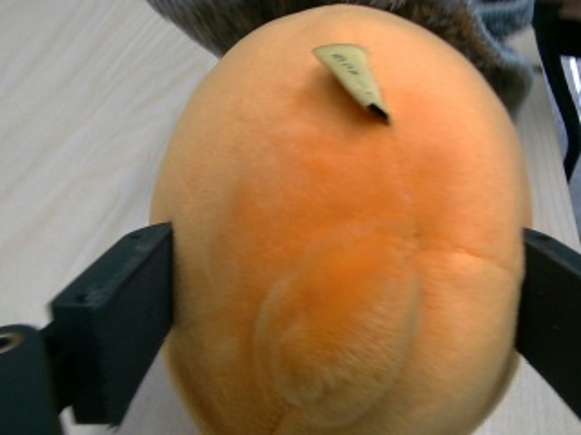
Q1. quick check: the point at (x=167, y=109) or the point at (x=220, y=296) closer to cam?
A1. The point at (x=220, y=296) is nearer.

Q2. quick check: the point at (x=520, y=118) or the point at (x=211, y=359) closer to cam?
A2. The point at (x=211, y=359) is nearer.

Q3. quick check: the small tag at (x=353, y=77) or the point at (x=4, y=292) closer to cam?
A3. The small tag at (x=353, y=77) is nearer.

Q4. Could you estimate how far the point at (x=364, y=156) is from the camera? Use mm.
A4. I'd estimate 75 mm.

